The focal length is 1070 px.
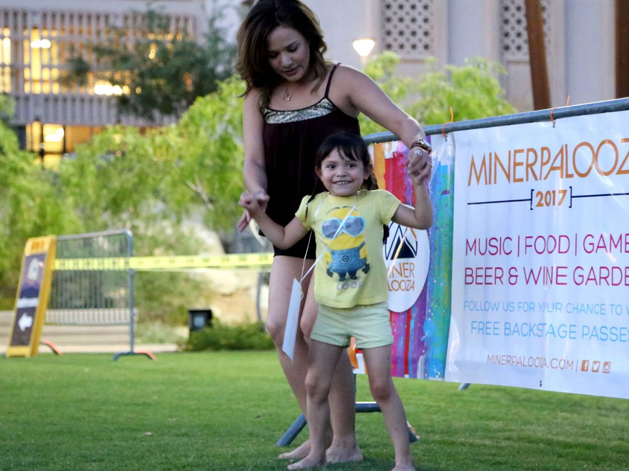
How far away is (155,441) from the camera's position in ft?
16.6

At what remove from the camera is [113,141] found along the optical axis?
21.3m

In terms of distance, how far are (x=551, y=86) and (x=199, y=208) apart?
9.27m

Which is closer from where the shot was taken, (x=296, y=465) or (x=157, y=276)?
(x=296, y=465)

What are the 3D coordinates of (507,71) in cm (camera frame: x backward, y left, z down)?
(-2556, -456, -390)

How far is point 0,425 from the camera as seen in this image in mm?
5681

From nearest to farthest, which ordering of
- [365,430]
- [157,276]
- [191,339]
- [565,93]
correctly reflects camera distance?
[365,430]
[191,339]
[157,276]
[565,93]

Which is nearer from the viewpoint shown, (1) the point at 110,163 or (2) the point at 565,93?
(1) the point at 110,163

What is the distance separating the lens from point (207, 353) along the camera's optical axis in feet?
44.8

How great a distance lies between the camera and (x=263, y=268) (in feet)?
57.1

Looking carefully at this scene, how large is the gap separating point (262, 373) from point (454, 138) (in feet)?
17.5

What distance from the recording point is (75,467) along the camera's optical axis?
14.2 feet

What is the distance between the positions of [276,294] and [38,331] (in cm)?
870

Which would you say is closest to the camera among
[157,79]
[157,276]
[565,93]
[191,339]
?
[191,339]

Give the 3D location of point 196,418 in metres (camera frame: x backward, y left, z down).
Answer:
(-5.99, 0.66, 1.03)

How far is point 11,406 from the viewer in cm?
663

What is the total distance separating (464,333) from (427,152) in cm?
93

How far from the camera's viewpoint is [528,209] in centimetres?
415

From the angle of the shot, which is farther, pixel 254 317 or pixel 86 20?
pixel 86 20

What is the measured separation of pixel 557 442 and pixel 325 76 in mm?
2128

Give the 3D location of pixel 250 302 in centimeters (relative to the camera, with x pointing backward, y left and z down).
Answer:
(-2142, 128, 135)

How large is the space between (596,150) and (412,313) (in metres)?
1.18

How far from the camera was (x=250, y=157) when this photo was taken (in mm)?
4350
